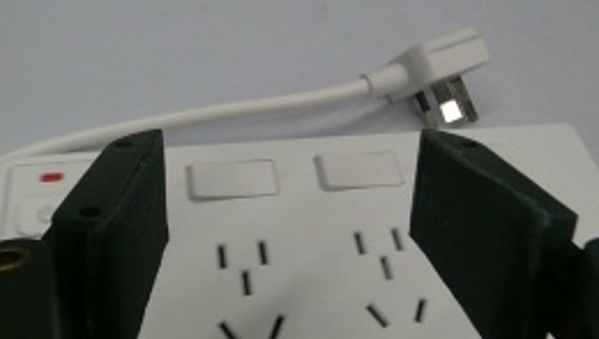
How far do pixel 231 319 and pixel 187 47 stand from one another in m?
0.136

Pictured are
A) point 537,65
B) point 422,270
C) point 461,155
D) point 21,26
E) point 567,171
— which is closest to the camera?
point 461,155

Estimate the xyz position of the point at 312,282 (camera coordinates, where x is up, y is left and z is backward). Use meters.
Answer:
(-0.034, -0.003, -0.153)

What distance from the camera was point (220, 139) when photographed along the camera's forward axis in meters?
0.205

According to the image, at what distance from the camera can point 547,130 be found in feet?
0.657

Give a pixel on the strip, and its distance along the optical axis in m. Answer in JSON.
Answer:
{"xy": [323, 287], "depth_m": 0.153}

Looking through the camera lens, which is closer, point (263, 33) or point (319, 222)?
point (319, 222)

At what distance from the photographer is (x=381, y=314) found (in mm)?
151

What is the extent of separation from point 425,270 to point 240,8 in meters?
0.159

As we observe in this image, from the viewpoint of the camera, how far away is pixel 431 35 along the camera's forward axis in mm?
256

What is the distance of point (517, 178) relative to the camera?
0.285ft

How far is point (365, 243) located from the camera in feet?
0.531

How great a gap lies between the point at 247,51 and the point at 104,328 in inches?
6.99

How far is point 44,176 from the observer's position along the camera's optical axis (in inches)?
6.12

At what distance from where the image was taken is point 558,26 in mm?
273

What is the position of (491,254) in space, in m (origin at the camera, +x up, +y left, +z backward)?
(-0.014, -0.032, -0.086)

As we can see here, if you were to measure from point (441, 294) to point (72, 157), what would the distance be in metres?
0.126

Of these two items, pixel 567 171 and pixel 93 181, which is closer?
pixel 93 181
